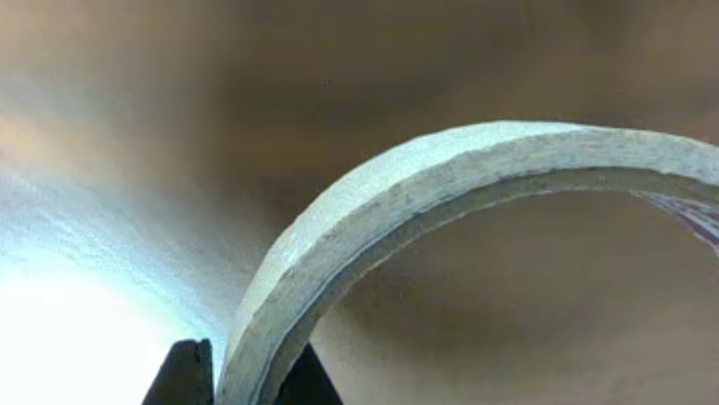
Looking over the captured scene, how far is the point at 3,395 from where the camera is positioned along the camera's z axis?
14.1cm

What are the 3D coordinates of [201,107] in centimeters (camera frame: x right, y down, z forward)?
(-3.6, -2.1, 14.2)

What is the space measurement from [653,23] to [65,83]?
137 mm

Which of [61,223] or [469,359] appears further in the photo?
[469,359]

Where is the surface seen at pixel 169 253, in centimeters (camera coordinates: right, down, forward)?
(-4.4, 1.2, 14.5)

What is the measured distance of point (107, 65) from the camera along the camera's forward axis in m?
0.136

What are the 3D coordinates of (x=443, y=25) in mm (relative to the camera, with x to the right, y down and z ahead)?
(19, -41, 152)

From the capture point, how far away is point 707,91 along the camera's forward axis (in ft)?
0.549

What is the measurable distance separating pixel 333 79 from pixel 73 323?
0.082m

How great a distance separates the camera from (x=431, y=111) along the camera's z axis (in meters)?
0.153

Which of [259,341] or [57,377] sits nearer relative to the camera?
[259,341]

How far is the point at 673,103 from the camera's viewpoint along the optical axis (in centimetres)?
16.6

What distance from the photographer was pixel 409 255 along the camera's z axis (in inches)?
6.17

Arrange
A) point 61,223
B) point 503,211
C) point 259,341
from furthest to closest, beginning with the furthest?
point 503,211, point 61,223, point 259,341

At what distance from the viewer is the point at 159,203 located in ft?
0.469

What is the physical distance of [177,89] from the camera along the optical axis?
14.0 cm

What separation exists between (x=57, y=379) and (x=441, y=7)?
123 millimetres

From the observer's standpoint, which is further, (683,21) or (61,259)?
(683,21)

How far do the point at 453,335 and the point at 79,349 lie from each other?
0.087 metres

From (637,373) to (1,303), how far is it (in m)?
0.152

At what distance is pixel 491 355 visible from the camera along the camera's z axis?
0.538 feet

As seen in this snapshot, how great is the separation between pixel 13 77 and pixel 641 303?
0.514ft

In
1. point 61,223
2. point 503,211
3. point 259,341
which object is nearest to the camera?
point 259,341
